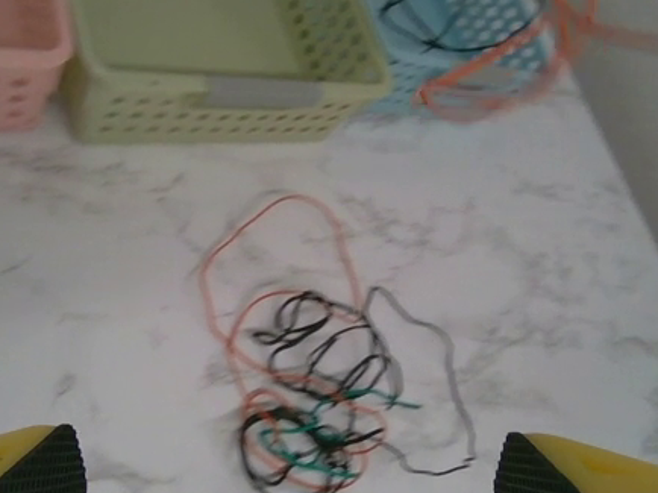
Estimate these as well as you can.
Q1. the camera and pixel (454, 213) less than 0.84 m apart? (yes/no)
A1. Yes

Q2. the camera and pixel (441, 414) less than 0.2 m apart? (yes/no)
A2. No

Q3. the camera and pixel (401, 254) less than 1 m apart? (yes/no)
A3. Yes

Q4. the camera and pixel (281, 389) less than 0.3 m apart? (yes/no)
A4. No

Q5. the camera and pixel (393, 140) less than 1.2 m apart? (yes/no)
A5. Yes

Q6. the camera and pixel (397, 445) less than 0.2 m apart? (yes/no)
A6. No

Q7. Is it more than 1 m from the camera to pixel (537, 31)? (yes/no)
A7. No

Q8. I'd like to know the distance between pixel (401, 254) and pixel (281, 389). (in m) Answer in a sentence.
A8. They're about 0.159 m apart.

